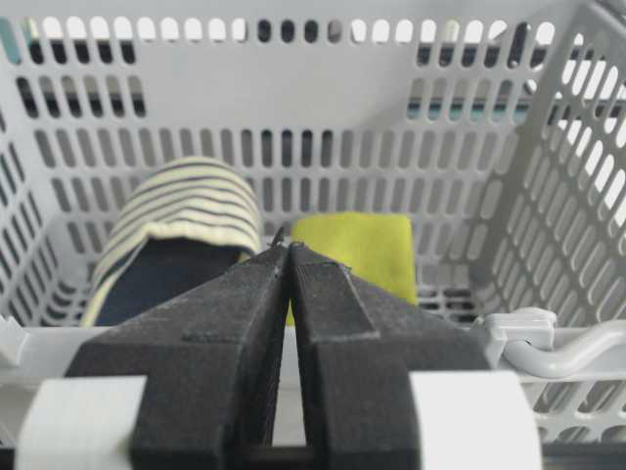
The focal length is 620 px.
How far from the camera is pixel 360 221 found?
0.44 meters

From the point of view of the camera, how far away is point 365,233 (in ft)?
1.44
